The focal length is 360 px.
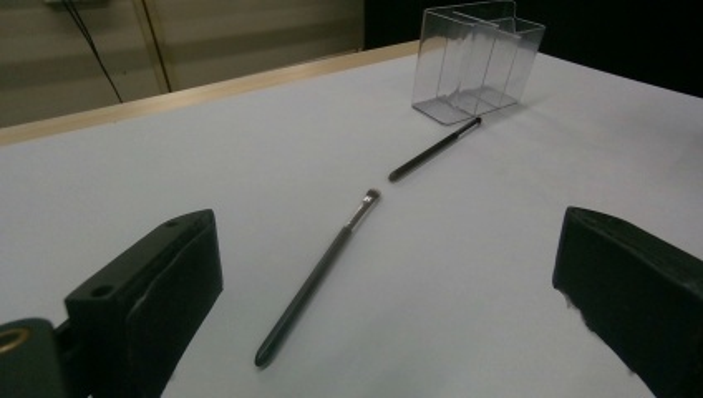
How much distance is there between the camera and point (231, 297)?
205mm

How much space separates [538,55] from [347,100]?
35.1 cm

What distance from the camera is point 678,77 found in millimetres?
652

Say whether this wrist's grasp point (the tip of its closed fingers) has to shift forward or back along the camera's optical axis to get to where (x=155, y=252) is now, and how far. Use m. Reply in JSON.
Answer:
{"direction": "back", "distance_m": 0.045}

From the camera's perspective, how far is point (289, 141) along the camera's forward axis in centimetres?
33.9

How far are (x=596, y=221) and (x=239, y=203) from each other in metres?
0.234

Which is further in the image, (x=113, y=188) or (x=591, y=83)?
(x=591, y=83)

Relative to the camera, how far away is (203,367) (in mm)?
174

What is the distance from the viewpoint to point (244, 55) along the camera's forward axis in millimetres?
1518

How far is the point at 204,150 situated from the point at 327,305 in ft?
0.650

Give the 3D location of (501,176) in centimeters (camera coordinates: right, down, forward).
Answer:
(12.9, -2.0, 30.9)

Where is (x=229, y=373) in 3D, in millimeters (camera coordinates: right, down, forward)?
(-59, 84, 172)

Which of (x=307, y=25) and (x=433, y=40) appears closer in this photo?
(x=433, y=40)

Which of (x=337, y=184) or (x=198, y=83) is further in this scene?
(x=198, y=83)

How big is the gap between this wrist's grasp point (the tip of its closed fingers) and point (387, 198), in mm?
169

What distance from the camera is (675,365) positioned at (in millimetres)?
63

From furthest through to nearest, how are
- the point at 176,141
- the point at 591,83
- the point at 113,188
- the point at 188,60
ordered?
the point at 188,60 > the point at 591,83 > the point at 176,141 > the point at 113,188

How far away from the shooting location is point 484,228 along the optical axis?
0.259 m

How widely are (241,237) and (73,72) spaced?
1.322 metres

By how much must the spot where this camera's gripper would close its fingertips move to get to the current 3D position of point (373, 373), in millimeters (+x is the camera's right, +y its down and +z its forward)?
(1, 78, 62)

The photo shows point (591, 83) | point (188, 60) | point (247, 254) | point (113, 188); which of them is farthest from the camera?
point (188, 60)

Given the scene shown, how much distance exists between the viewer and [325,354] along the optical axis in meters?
0.182

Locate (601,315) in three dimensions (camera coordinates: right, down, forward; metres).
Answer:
(0.054, 0.025, 0.078)

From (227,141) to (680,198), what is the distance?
15.46 inches

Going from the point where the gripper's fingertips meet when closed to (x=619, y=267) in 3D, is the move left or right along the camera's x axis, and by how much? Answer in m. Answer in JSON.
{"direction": "right", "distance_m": 0.045}

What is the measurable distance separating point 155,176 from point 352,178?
0.524ft

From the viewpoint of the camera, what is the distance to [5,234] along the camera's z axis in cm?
23.4
